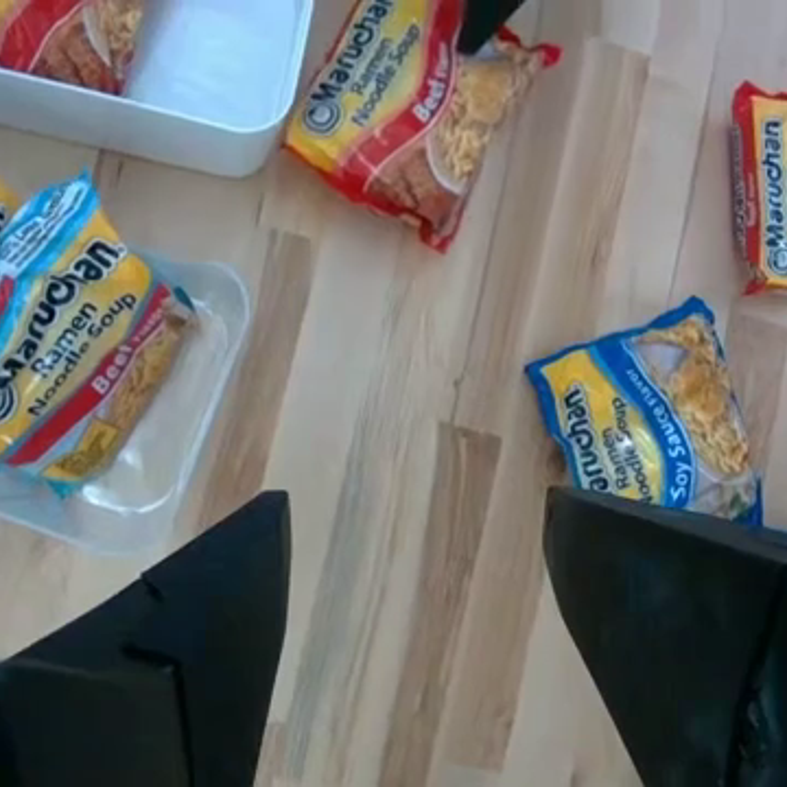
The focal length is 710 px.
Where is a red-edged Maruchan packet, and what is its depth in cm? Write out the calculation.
Location: (405, 108)
Endpoints: (333, 52), (487, 143)
Span in pixels = √((487 − 333)² + (143 − 52)²) = 179 px
Real span ≈ 10.1 cm
Depth = focal length × real span / span in pixels = 710 × 10.1 / 179 = 40.1 cm
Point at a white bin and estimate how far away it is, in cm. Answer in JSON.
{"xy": [210, 138], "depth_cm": 33.8}
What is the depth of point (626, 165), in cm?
44.6
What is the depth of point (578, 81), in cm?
44.4
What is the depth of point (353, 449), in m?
0.404
